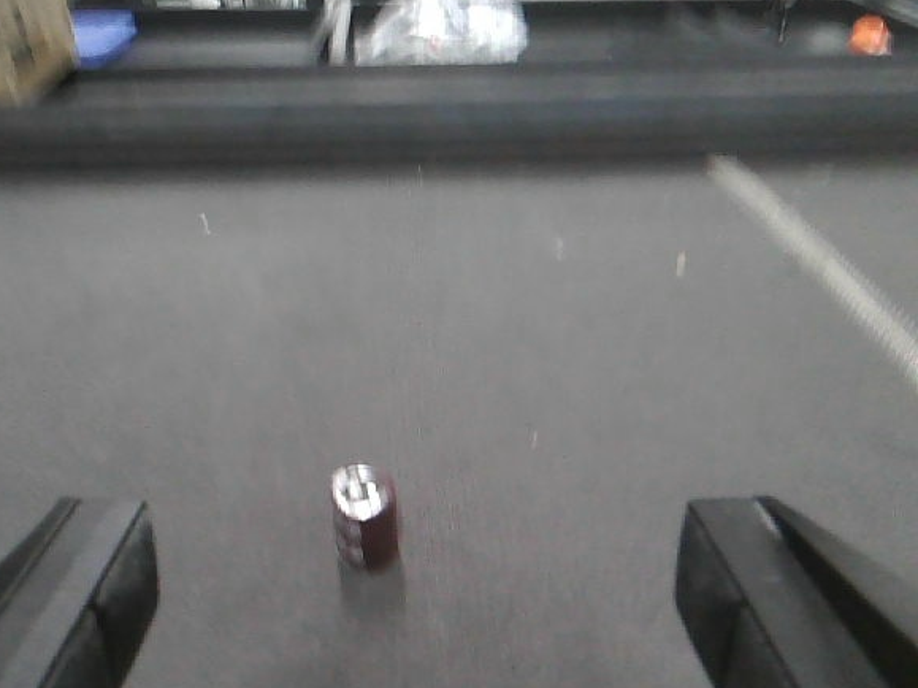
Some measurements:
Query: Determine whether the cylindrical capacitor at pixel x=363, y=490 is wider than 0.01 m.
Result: yes
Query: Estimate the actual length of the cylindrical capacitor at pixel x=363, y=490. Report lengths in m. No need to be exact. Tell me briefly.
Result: Somewhere around 0.05 m.
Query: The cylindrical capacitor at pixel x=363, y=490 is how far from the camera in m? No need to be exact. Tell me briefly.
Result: Estimated at 0.36 m.
